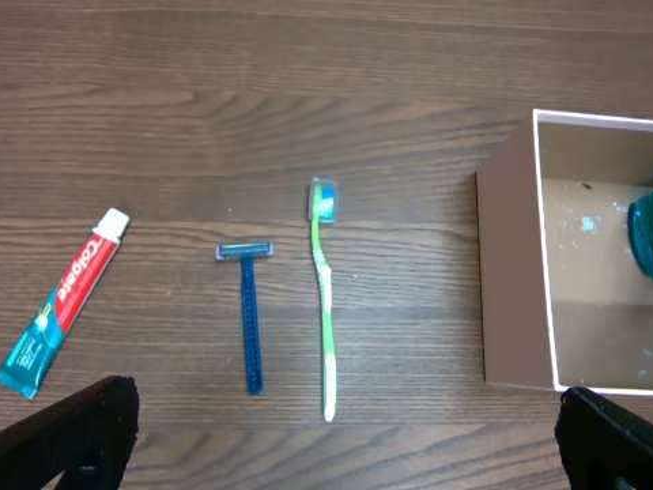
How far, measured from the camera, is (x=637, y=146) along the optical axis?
0.326 metres

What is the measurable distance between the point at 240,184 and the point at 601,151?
0.964 feet

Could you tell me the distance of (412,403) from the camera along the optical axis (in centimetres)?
33.8

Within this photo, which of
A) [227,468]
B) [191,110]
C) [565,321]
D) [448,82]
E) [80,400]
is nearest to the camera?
[80,400]

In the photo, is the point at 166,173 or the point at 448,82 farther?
the point at 448,82

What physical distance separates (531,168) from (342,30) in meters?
0.239

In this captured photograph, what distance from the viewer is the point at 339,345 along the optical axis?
0.346 m

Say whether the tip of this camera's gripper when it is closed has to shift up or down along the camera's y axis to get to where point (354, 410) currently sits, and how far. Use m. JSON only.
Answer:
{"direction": "down", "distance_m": 0.091}

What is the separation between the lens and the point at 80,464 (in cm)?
8.1

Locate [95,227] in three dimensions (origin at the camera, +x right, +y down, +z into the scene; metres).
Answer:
(-0.172, -0.013, 0.337)

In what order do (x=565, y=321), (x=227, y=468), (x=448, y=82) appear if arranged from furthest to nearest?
1. (x=448, y=82)
2. (x=565, y=321)
3. (x=227, y=468)

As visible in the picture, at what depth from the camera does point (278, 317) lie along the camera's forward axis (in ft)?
1.144

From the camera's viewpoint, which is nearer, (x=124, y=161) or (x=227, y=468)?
(x=227, y=468)

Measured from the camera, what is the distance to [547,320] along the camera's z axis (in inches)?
10.18

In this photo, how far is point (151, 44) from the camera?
16.01 inches

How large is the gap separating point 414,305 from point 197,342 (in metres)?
0.172

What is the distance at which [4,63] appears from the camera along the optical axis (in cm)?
39.2

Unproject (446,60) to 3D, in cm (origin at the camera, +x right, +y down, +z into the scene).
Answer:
(11.7, -17.9, 42.4)

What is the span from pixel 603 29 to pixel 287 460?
515 millimetres

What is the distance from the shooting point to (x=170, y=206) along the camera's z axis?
36.7 centimetres

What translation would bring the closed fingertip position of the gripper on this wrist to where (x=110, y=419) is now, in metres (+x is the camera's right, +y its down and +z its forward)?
(-0.045, 0.000, -0.008)

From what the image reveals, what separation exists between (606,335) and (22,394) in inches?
17.86

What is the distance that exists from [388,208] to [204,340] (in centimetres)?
18.3

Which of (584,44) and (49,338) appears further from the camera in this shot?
(584,44)

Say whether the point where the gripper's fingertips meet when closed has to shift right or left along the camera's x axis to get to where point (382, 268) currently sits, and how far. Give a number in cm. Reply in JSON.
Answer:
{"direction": "right", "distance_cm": 4.4}

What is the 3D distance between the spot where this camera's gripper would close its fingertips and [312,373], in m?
0.253

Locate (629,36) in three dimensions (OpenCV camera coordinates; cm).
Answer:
(31.9, -22.0, 44.8)
